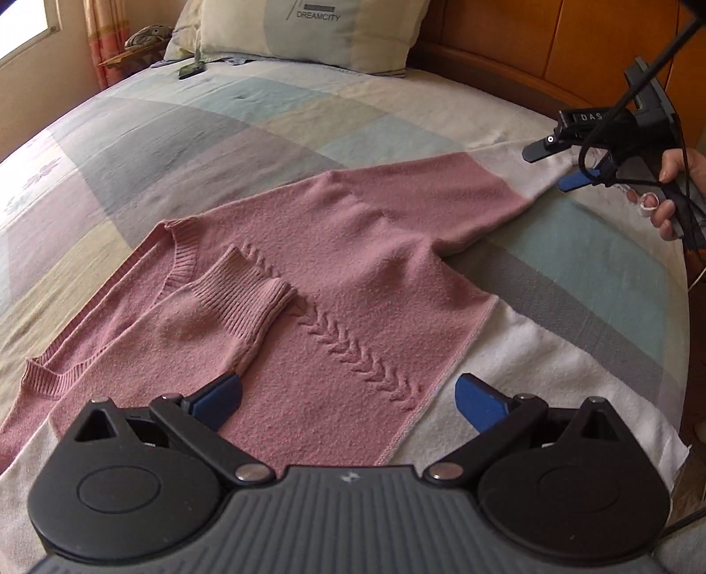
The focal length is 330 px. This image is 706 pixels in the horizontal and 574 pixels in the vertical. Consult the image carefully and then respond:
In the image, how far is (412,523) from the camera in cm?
4.7

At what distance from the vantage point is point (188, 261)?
0.26 meters

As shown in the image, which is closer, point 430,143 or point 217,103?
point 430,143

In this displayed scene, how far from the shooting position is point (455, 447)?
7.18 inches

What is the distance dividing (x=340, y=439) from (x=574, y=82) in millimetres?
748

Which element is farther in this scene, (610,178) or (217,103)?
(217,103)

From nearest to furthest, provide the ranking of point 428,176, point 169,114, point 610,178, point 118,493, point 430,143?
point 118,493
point 610,178
point 428,176
point 430,143
point 169,114

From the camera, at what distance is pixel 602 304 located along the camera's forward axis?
254 mm

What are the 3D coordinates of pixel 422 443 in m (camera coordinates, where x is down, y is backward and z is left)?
(0.088, -0.183, -0.044)

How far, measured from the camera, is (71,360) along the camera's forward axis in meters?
0.21

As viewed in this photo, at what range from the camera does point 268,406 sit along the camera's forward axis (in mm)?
196

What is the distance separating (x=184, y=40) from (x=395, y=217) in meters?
1.25

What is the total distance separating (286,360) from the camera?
8.47 inches

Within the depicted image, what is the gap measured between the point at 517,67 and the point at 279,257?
2.182 ft

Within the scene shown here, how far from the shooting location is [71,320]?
228mm

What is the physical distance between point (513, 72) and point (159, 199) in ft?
2.28

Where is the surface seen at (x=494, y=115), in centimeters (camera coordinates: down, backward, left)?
(-32.5, -48.1, -25.9)

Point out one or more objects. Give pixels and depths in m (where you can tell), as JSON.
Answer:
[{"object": "wooden headboard", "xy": [551, 48]}, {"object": "bedspread", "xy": [176, 146], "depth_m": 0.394}, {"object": "pillow", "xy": [318, 31], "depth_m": 0.527}]
